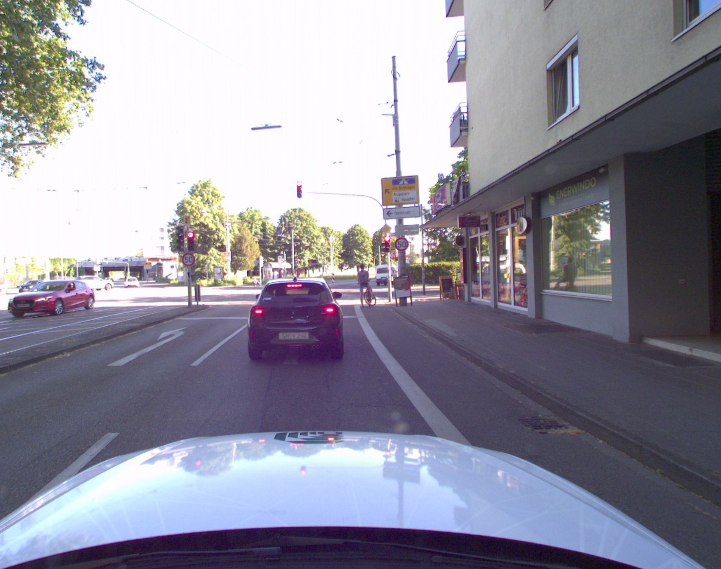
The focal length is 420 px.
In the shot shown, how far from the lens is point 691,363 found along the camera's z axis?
6.24 meters

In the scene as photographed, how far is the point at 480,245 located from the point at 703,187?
8322 millimetres

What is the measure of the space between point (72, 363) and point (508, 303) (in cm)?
1165

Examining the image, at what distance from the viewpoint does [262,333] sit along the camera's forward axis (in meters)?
7.00

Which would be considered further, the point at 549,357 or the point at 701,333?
the point at 701,333

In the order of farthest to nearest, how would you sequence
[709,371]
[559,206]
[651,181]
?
[559,206] → [651,181] → [709,371]

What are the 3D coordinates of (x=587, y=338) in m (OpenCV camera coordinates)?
(4.02, 0.94, 8.29)

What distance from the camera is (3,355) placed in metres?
7.21

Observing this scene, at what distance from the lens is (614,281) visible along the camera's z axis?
26.6 ft

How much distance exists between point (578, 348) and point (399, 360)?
2.86 meters

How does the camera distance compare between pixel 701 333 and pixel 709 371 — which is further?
pixel 701 333

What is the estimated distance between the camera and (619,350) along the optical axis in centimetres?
720

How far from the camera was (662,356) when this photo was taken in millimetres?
6678

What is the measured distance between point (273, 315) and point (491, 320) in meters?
6.23

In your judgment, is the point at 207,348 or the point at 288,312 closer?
the point at 288,312

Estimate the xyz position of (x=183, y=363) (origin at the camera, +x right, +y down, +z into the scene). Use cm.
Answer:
(-304, 133, 675)

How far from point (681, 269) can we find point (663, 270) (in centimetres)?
28

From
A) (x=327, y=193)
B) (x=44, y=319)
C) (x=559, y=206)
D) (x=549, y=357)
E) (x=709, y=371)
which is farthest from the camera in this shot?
(x=327, y=193)

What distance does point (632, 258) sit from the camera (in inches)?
306

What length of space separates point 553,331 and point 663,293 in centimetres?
193

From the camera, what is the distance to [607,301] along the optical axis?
866 cm

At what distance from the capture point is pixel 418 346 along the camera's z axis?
8.71 metres

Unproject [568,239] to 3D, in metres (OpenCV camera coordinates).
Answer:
(4.99, -1.12, 11.11)
